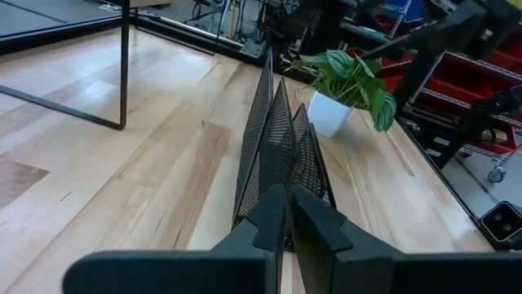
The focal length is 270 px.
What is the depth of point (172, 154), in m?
0.295
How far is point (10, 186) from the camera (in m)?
0.209
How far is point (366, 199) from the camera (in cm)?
37.9
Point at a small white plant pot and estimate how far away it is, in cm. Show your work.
Location: (329, 113)
Edges: (318, 132), (333, 101)
Span in the image = √((333 − 318)² + (132 − 101)²) = 34 px
Physical span ≈ 6.6 cm
Depth = focal length × physical span ÷ span in the image = 270 × 6.6 ÷ 34 = 52.4 cm
